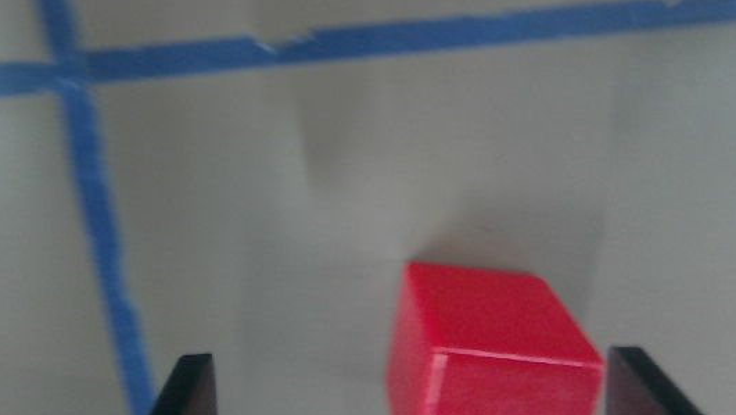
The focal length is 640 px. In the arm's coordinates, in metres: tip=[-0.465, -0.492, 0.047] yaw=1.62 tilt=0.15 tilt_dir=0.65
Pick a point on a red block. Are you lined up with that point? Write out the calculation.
Red block: at (495, 380)
Spot straight below the gripper: (380, 269)
Offset right in the image ≈ 0.025 m
Offset up in the image ≈ -0.013 m
Image right, in the arm's axes = (cos(yaw), sin(yaw)) = (cos(1.62), sin(1.62)) = (-0.049, 0.999)
Image up, in the arm's axes = (-sin(yaw), cos(yaw)) = (-0.999, -0.049)
Move = offset right × image right + offset up × image up = 0.025 × (-0.049, 0.999) + (-0.013) × (-0.999, -0.049) = (0.012, 0.026) m
New position = tip + move = (-0.465, -0.492) + (0.012, 0.026) = (-0.453, -0.466) m
Distance to move = √(0.012² + 0.026²) = 0.029 m
Lined up (within 0.02 m)? 0.029 ≥ 0.02, so no
